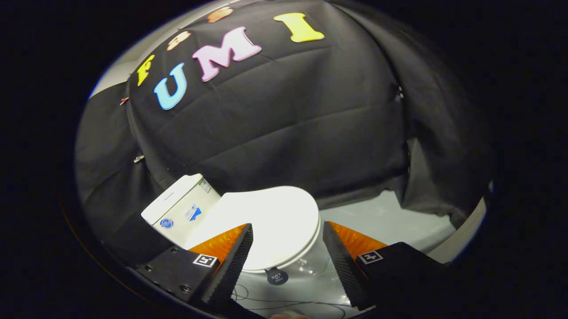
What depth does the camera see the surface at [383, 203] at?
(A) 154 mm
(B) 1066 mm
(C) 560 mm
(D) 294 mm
(C) 560 mm

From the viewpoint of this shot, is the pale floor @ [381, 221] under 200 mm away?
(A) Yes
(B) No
(B) No

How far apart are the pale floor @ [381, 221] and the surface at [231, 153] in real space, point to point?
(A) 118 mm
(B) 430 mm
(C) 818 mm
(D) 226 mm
(C) 818 mm

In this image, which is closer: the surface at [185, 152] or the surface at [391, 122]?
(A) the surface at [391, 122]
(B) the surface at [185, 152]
(A) the surface at [391, 122]

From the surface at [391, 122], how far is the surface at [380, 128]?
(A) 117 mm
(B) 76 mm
(B) 76 mm

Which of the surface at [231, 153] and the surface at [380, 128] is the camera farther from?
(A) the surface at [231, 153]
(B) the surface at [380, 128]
(A) the surface at [231, 153]

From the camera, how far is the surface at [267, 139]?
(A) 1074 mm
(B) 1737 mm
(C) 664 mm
(C) 664 mm

